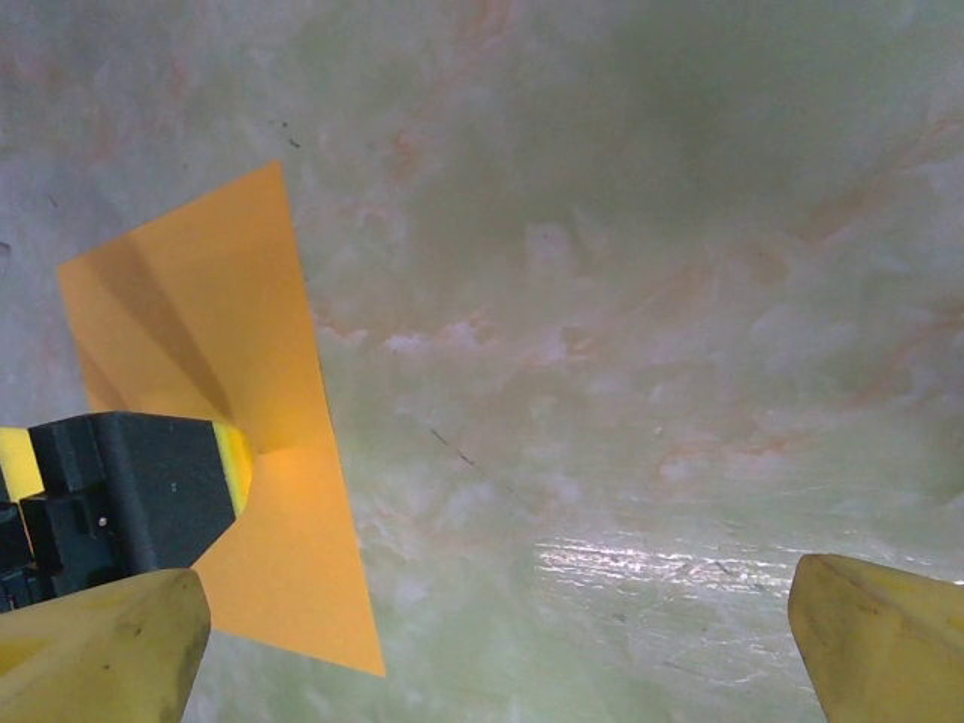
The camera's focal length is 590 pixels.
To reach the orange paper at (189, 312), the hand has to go left.
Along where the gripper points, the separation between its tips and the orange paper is one hundred seventy-one millimetres.
